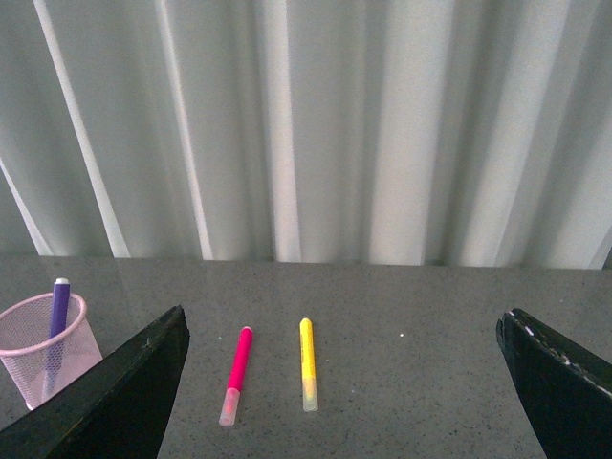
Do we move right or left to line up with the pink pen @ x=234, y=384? left
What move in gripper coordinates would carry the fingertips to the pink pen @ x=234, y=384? left 88 mm, down 286 mm, forward 205 mm
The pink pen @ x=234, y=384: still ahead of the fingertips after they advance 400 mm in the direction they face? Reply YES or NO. NO
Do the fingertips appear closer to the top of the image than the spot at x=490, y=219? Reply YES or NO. NO
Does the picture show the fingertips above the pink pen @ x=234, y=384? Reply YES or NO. YES
